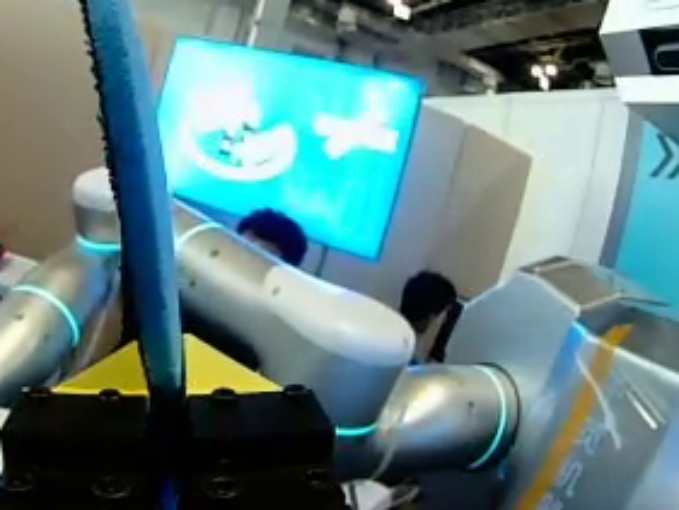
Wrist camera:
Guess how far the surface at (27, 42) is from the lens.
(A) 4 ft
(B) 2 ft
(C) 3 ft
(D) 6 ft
(D) 6 ft
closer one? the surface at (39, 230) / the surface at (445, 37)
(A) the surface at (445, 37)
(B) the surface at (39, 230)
(B) the surface at (39, 230)
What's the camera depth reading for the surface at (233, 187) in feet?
6 ft
